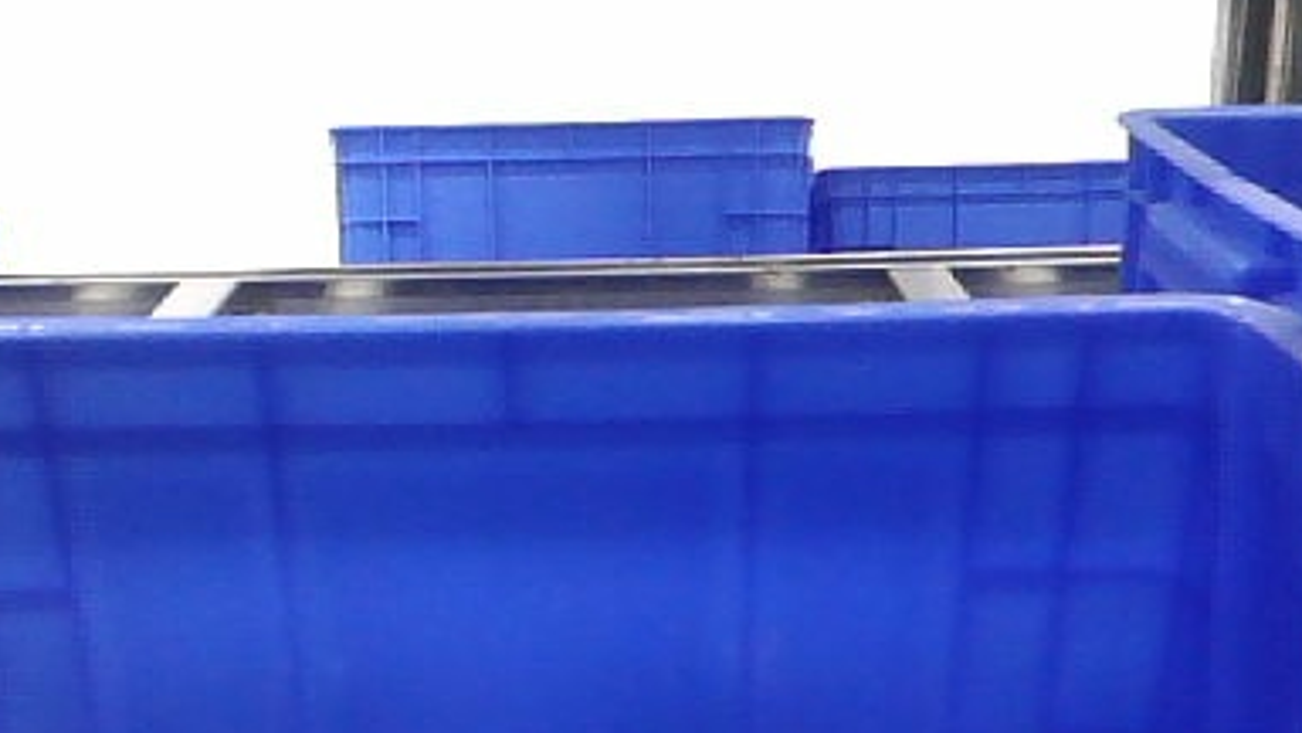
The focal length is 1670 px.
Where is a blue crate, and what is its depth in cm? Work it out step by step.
Position in the image: (622, 184)
Endpoints: (341, 195), (809, 186)
Size in pixels = √((809 − 341)² + (195 − 186)²) = 468 px
Real size ≈ 42.3 cm
Distance = focal length × real size ÷ size in pixels = 1670 × 42.3 ÷ 468 = 150.9 cm
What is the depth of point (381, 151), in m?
1.497
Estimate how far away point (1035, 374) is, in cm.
47.5
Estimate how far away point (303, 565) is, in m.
0.498
